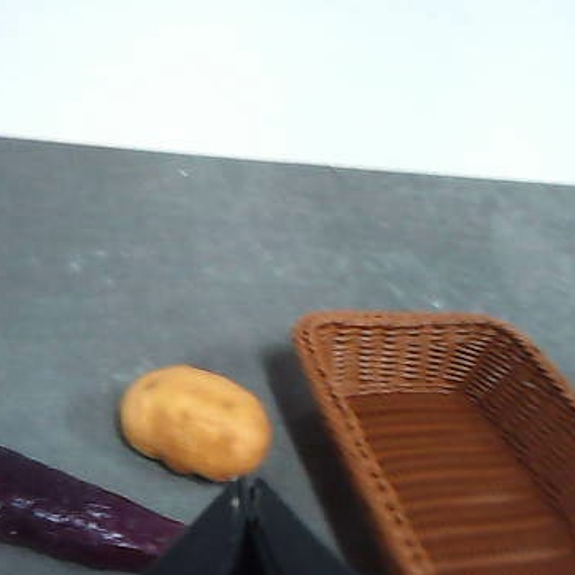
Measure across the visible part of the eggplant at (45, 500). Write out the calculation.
True size ~ 3.9 cm
Edges: (28, 547), (57, 471)
Size in pixels = sqrt((57 - 28)**2 + (547 - 471)**2) = 81 px
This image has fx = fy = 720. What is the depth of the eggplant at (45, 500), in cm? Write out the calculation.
Distance from the camera = focal length * true size / size in pixels = 720 * 3.9 / 81 = 34.7 cm
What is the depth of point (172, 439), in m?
0.415
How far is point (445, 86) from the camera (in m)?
0.842
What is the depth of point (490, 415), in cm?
54.5
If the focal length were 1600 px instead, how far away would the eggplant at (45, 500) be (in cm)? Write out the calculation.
Distance from the camera = focal length * true size / size in pixels = 1600 * 3.9 / 81 = 77.0 cm
